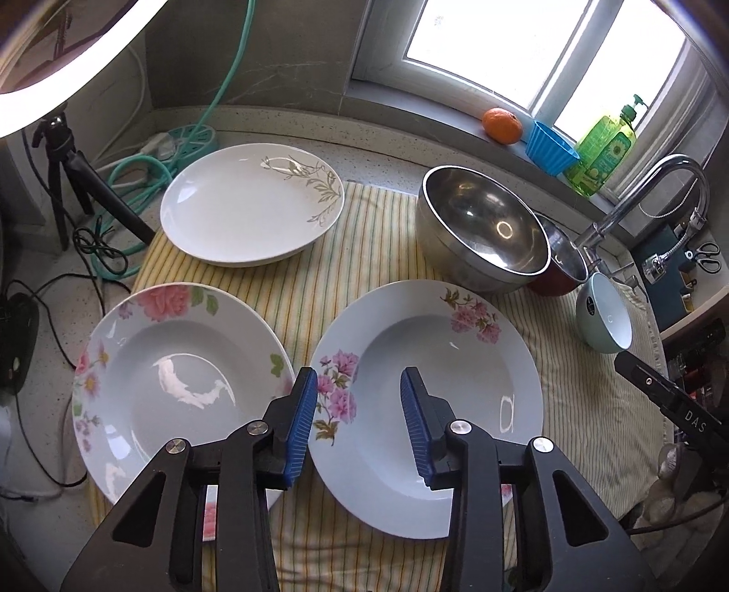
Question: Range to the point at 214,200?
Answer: 246 mm.

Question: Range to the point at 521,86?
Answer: 367 mm.

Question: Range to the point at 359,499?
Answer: 143 mm.

